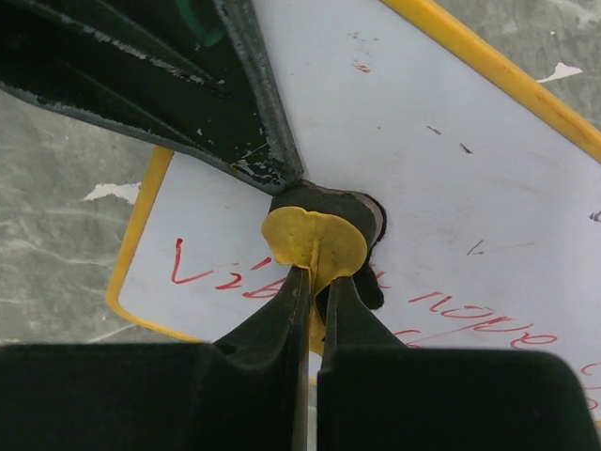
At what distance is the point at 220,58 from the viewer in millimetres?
99

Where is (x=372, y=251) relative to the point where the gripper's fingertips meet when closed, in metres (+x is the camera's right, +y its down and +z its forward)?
(0.018, -0.008, 0.001)

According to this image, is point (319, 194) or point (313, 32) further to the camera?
point (319, 194)

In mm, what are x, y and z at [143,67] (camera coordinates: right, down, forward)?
(-38, -38, 102)

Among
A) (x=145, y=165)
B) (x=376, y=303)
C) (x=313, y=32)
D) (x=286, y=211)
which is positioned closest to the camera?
(x=313, y=32)

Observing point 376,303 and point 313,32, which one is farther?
point 376,303

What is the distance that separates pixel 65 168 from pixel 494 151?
226mm

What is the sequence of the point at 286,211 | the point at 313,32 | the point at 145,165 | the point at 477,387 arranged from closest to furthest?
the point at 477,387, the point at 313,32, the point at 286,211, the point at 145,165

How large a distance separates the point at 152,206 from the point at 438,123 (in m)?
0.100

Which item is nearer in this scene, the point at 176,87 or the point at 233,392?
the point at 233,392

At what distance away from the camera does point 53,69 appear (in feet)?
0.328

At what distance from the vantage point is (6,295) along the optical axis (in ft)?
0.814

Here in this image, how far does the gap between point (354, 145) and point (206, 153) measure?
1.69 inches

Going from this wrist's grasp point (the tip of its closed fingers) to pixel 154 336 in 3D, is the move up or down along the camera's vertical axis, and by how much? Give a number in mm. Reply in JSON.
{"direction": "down", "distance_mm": 51}

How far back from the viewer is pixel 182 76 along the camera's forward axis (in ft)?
0.338

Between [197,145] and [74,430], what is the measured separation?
9.6 centimetres

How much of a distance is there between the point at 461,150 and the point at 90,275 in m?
0.223

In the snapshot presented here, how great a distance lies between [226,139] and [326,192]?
3.4 cm

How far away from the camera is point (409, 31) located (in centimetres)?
9.4

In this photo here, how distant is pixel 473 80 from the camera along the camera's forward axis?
100 millimetres

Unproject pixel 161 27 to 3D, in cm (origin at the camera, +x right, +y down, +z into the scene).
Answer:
(-3.1, -4.5, 9.6)

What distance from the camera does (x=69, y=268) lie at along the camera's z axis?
249 millimetres

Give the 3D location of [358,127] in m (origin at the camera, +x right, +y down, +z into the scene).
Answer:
(0.017, -0.028, 0.116)

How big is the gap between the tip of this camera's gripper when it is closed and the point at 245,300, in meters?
0.048

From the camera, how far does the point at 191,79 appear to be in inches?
4.07

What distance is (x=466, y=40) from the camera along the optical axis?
93mm

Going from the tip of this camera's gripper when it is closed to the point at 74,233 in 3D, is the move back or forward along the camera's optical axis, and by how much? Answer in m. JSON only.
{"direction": "forward", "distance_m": 0.097}
